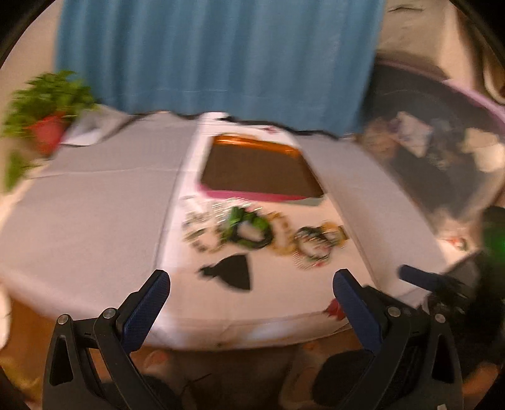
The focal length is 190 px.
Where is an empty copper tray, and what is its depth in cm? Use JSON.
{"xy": [259, 170], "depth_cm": 43.3}
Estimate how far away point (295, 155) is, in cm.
53.1
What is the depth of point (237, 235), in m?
0.281
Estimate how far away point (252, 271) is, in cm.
24.6
